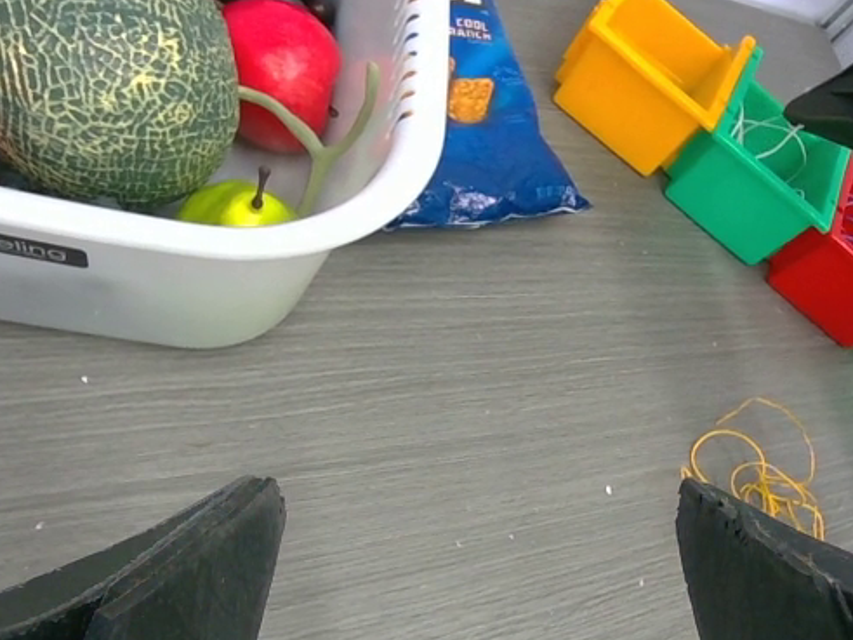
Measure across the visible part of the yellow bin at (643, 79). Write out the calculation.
True size ≈ 12.6 cm
Opposite edges: (572, 45), (720, 117)
Apparent size = √((720 - 572)² + (117 - 45)²) = 165 px
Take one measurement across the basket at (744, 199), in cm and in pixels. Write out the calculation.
True size ≈ 11.7 cm
Opposite edges: (709, 134), (826, 231)
Apparent size = √((826 - 709)² + (231 - 134)²) = 152 px
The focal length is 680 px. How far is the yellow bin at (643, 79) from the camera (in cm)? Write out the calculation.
Distance = focal length · true size / apparent size = 680 · 12.6 / 165 = 51.9 cm
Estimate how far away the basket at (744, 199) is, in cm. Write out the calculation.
Distance = focal length · true size / apparent size = 680 · 11.7 / 152 = 52.3 cm
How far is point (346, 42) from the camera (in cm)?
40.1
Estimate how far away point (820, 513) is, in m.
0.53
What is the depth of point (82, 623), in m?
0.08
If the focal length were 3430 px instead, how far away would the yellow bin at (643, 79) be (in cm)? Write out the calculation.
Distance = focal length · true size / apparent size = 3430 · 12.6 / 165 = 261.9 cm
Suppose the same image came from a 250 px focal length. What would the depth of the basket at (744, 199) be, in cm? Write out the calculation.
Distance = focal length · true size / apparent size = 250 · 11.7 / 152 = 19.2 cm
